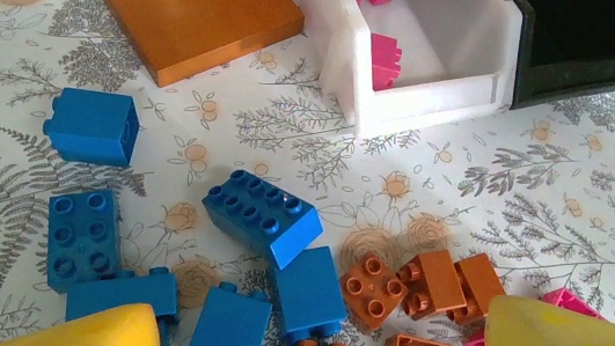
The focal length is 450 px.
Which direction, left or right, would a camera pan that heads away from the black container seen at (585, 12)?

Left.

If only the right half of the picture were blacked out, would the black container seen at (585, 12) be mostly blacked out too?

Yes.

